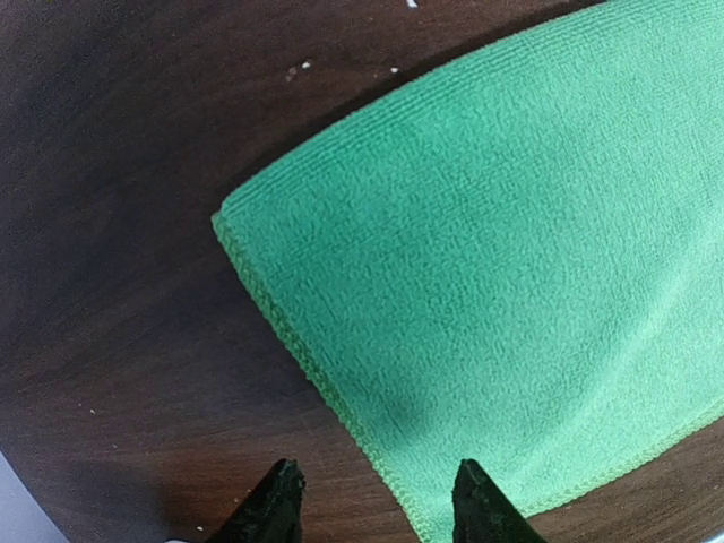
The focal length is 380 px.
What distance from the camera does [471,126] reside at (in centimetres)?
8.9

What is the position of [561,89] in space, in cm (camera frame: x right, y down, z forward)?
(4.9, -5.0, 8.2)

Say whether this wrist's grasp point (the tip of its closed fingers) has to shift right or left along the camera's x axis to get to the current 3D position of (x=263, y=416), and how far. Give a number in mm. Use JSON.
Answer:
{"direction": "left", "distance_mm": 40}

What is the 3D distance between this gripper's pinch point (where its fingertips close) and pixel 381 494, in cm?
4.7

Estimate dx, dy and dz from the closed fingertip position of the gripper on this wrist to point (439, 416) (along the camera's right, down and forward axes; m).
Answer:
(0.020, -0.012, 0.019)

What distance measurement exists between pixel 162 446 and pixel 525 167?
0.173m

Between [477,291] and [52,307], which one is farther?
[52,307]

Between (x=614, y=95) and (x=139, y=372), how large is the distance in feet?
0.611

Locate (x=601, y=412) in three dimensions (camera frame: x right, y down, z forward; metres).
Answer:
(0.076, 0.043, 0.106)

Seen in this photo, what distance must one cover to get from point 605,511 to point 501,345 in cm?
10.6

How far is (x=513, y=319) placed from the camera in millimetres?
102

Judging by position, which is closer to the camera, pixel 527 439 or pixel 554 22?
pixel 554 22

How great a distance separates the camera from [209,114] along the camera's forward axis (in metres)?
0.099

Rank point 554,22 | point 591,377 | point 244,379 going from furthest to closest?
point 244,379
point 591,377
point 554,22

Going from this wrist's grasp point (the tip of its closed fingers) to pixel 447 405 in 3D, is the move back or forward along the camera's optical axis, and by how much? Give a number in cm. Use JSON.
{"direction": "forward", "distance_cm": 1.8}

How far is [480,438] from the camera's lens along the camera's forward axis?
113 mm

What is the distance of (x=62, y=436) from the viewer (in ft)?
0.502

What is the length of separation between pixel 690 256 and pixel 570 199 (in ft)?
0.154

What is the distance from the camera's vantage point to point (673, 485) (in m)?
0.117

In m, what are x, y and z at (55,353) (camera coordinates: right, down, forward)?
(-0.149, 0.033, 0.135)

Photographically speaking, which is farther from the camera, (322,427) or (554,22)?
(322,427)

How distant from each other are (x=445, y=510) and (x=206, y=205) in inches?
5.23

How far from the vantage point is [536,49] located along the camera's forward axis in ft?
0.259

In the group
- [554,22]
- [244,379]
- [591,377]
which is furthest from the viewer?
[244,379]

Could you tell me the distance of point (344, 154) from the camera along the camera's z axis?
0.092 meters

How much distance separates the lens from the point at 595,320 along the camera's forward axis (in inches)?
3.89

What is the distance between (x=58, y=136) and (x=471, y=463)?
18.1 cm
